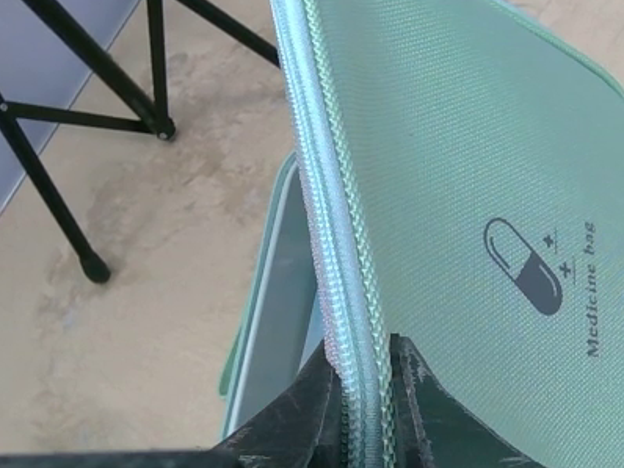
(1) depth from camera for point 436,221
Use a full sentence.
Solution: From the viewpoint of this photo, point 436,221 is 16.3 cm away.
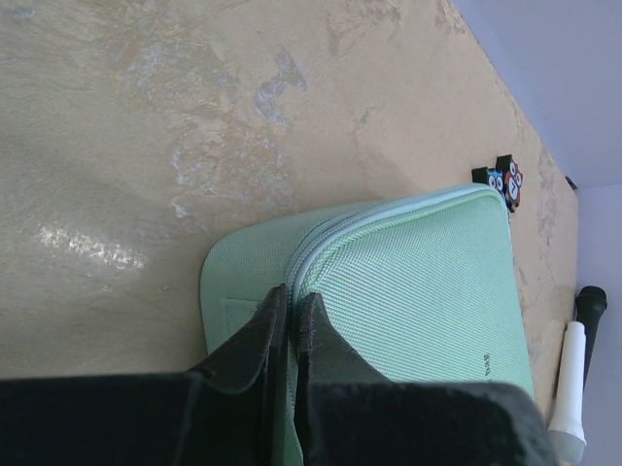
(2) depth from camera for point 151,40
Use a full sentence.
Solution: From the viewpoint of this photo, point 151,40 is 20.1 cm away.
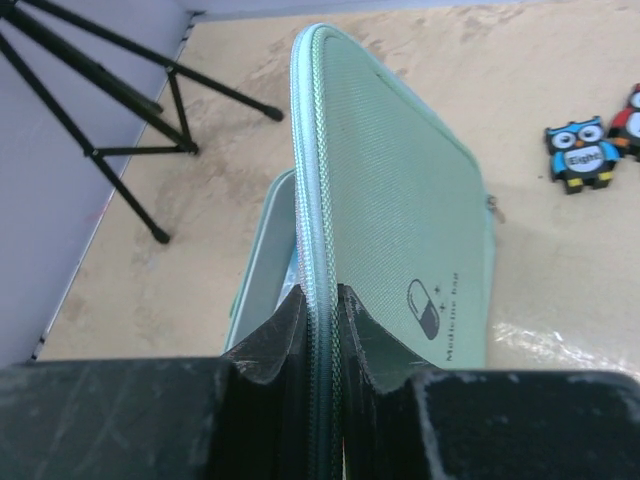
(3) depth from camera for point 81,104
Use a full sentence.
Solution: From the viewpoint of this photo, point 81,104 is 64.4 cm away.
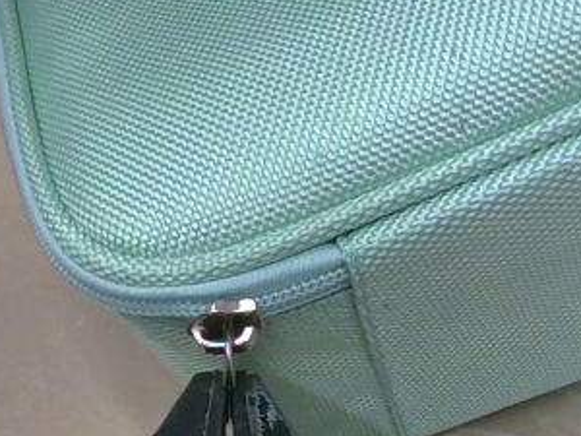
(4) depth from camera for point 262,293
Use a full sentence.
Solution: From the viewpoint of this photo, point 262,293 is 12.6 cm away.
